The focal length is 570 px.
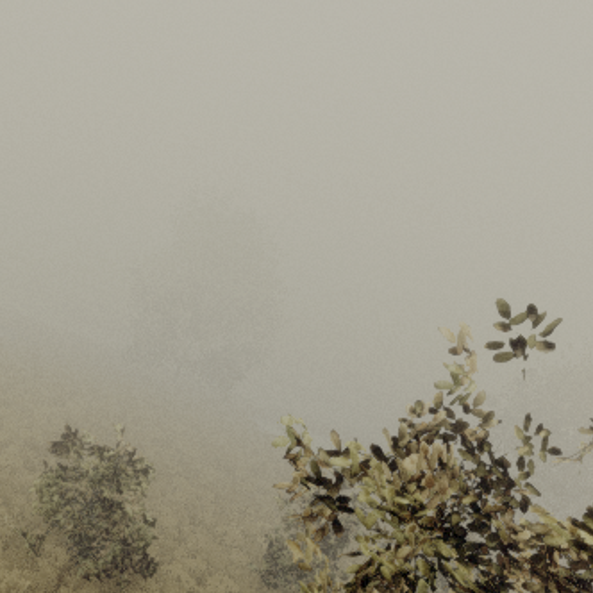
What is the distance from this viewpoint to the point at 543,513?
354cm

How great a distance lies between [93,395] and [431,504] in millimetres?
29024

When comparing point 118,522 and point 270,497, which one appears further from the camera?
point 270,497

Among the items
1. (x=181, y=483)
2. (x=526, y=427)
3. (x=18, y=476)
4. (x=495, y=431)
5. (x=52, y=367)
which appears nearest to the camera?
(x=526, y=427)

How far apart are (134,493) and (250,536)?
6545mm

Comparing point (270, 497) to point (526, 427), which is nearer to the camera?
point (526, 427)

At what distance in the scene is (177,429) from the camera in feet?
102

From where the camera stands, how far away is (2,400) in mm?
22022

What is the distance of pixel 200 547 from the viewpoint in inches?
627

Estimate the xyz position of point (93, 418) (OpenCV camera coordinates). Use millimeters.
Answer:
(-9370, 5645, 25142)

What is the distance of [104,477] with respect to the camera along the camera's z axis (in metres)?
11.9

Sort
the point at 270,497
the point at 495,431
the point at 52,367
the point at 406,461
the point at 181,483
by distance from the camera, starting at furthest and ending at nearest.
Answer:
the point at 495,431
the point at 52,367
the point at 270,497
the point at 181,483
the point at 406,461

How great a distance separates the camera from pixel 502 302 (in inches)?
146

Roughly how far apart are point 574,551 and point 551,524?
17 centimetres

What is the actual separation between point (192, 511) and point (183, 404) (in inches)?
991

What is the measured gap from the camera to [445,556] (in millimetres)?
3551

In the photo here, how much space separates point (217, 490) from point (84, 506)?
11.8m

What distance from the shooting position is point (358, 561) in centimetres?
2130

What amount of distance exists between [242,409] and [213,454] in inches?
1064

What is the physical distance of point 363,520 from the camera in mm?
3417
